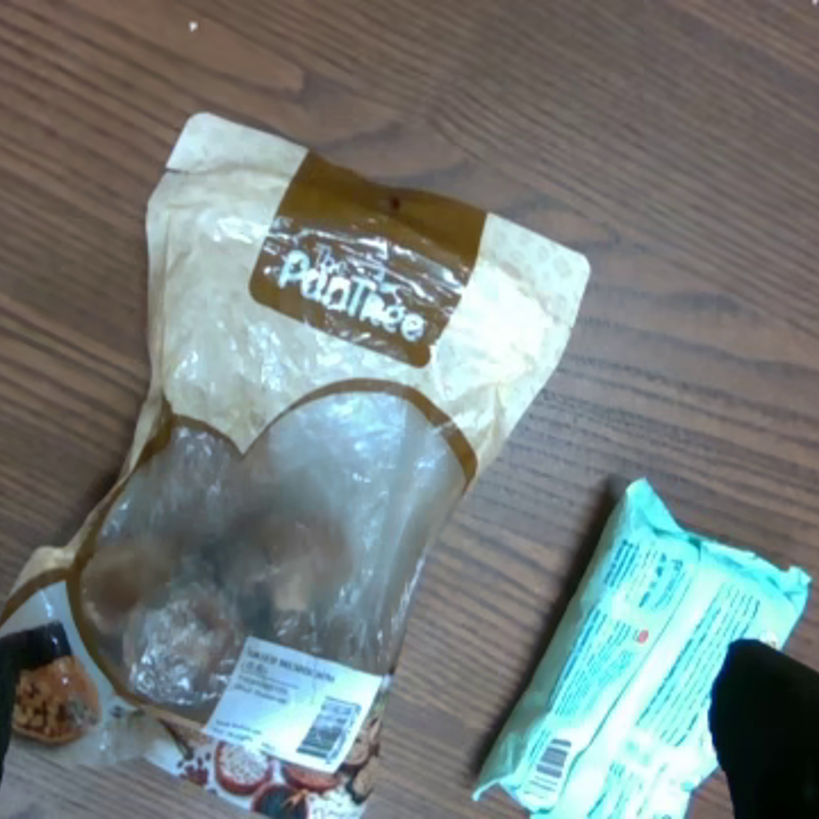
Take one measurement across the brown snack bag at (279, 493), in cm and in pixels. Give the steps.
Real span ≈ 20.9 cm
Opposite edges: (179, 775), (388, 190)
Apparent span = √((388 − 179)² + (775 − 190)²) = 621 px
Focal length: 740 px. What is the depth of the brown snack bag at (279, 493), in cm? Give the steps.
Distance = focal length × real span ÷ apparent span = 740 × 20.9 ÷ 621 = 24.9 cm
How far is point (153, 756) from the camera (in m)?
0.238
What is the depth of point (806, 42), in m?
0.286
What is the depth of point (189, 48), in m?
0.267
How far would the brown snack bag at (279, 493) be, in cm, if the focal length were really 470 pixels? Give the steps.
Distance = focal length × real span ÷ apparent span = 470 × 20.9 ÷ 621 = 15.8 cm
